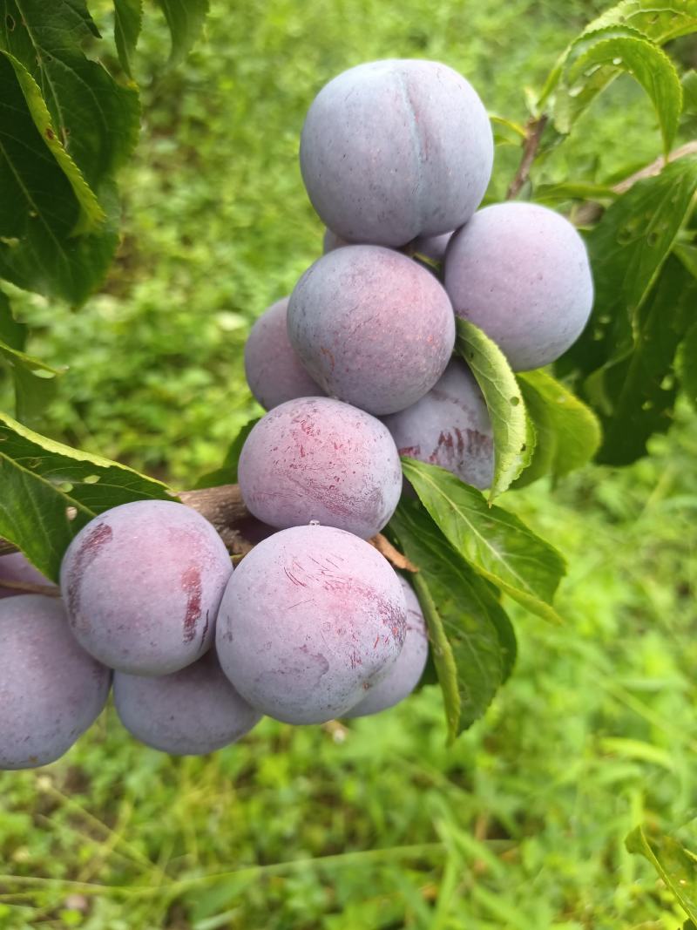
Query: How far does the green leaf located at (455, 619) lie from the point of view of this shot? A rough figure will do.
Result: 0.30 m
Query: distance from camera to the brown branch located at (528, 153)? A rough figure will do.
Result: 0.32 m
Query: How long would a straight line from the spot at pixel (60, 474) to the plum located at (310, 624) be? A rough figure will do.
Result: 0.08 m
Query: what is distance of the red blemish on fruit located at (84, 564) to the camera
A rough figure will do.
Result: 0.25 m
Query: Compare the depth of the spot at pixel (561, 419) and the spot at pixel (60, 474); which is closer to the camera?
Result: the spot at pixel (60, 474)
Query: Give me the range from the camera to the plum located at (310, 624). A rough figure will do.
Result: 0.25 m
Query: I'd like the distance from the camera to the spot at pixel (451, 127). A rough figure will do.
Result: 0.27 m
